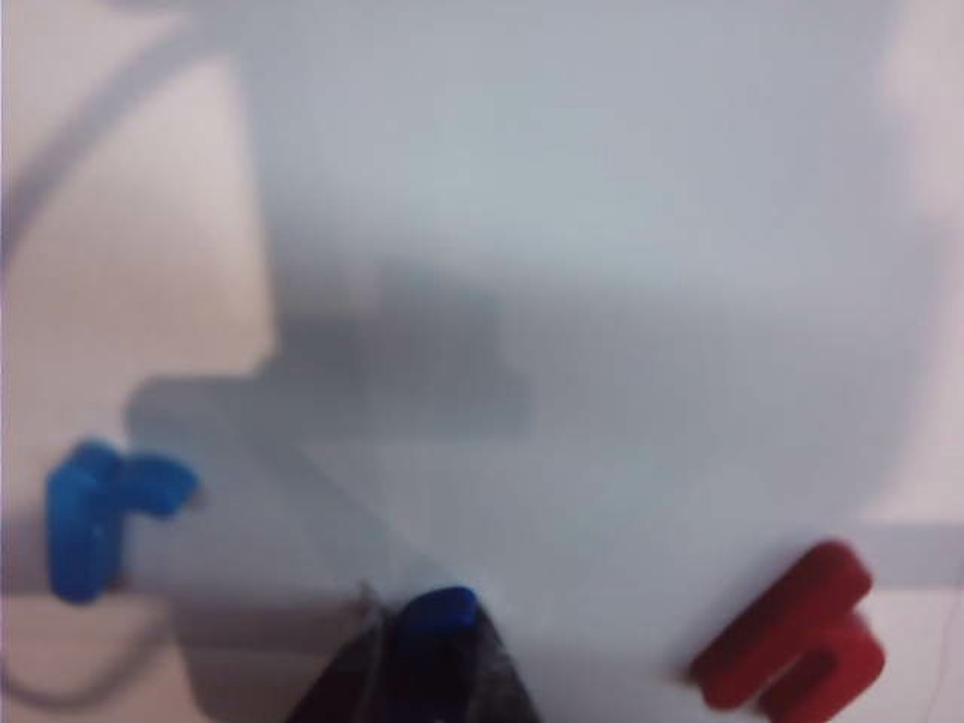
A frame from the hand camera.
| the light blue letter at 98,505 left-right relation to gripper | left |
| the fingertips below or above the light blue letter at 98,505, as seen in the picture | below |
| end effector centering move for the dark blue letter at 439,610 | right by 0.2 cm / up by 0.3 cm |
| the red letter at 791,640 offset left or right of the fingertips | right by 5.1 cm |
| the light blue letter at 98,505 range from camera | 8.3 cm |
